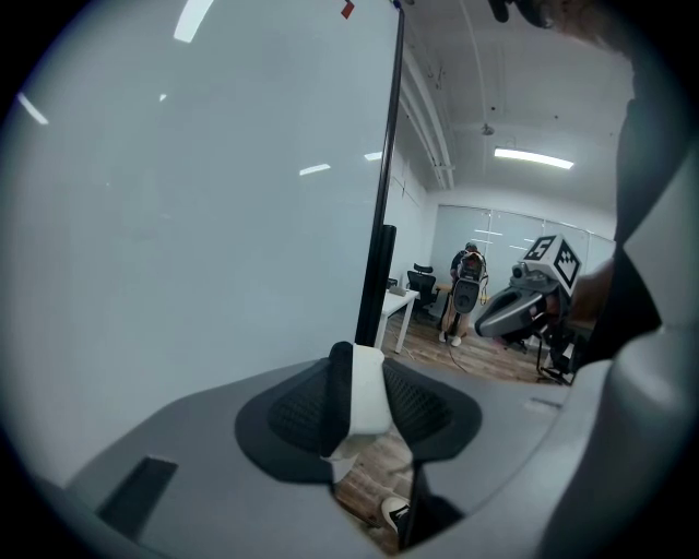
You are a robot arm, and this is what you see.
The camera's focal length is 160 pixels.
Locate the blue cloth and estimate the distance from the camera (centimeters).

Not in this picture

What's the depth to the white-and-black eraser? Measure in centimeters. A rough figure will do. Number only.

9

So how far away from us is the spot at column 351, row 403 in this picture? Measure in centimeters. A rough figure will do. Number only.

8

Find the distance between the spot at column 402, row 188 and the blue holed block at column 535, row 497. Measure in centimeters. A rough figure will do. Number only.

Not found

